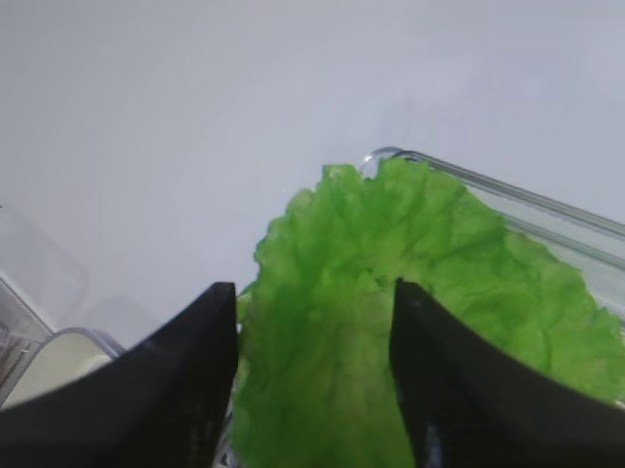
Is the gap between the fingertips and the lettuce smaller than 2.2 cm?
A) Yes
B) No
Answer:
B
